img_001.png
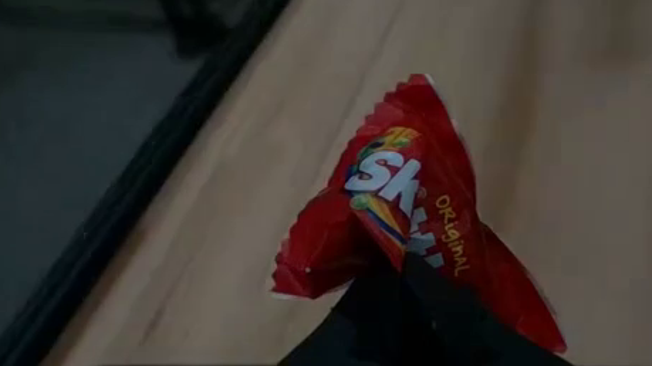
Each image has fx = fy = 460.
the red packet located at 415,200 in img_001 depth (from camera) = 10 centimetres
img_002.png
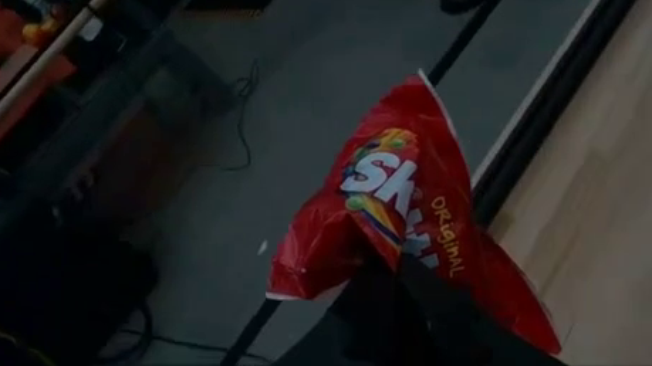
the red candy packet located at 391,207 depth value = 10 centimetres
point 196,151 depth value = 265 centimetres
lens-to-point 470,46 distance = 181 centimetres
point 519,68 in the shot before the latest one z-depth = 37 centimetres
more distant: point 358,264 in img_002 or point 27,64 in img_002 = point 27,64 in img_002
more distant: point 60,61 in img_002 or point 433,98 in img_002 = point 60,61 in img_002
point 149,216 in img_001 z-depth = 38 centimetres
